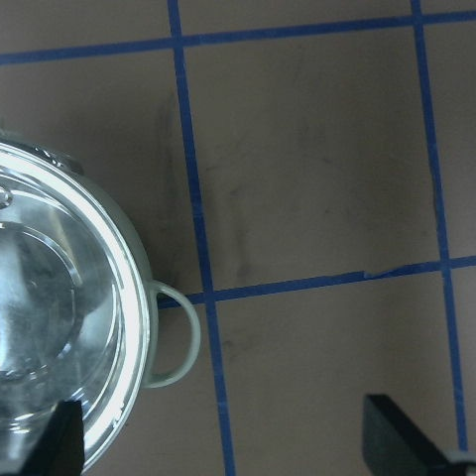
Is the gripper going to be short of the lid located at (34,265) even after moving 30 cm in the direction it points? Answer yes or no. no
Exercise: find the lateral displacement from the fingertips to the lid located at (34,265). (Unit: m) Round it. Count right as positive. -0.13
